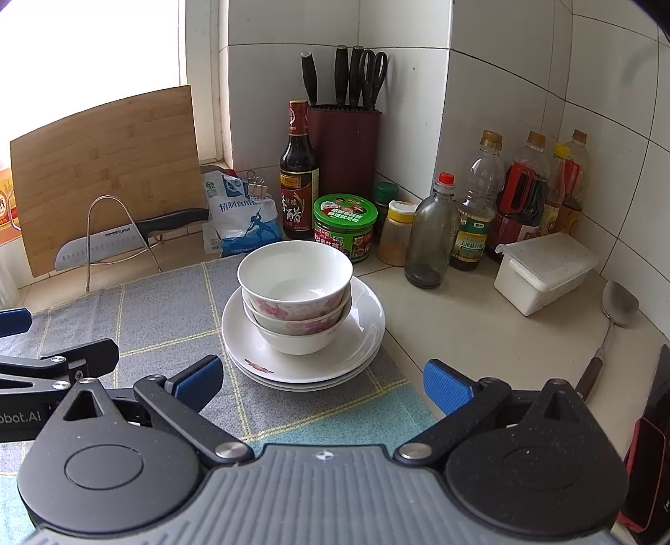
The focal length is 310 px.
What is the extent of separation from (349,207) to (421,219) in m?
0.130

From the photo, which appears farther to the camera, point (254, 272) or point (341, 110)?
point (341, 110)

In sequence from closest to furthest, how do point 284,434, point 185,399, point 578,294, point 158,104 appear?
point 185,399, point 284,434, point 158,104, point 578,294

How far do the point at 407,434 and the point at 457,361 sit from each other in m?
0.123

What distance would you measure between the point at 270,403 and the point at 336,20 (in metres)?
0.651

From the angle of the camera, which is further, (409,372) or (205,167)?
(205,167)

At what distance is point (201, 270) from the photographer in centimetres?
48.0

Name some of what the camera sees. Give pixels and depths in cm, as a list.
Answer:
- vinegar bottle (298, 176): 48.6 cm
- grey checked cloth (168, 310): 40.5 cm
- white box (545, 271): 38.2 cm
- green-lidded jar (346, 227): 45.6 cm
- knife block (346, 143): 49.6 cm

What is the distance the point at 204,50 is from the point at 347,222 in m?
0.459

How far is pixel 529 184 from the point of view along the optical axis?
434 mm

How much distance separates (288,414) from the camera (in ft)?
0.972

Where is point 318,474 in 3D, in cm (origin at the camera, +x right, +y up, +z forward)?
(-0.1, -3.2, 4.7)

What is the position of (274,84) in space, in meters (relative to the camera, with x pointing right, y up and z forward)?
(-0.089, 0.371, 0.477)

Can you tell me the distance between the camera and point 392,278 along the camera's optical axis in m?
0.478

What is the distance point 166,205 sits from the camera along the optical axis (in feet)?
1.526

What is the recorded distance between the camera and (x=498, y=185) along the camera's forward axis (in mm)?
418

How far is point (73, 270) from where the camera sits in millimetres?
475

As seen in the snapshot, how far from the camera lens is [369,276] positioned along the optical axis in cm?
48.2
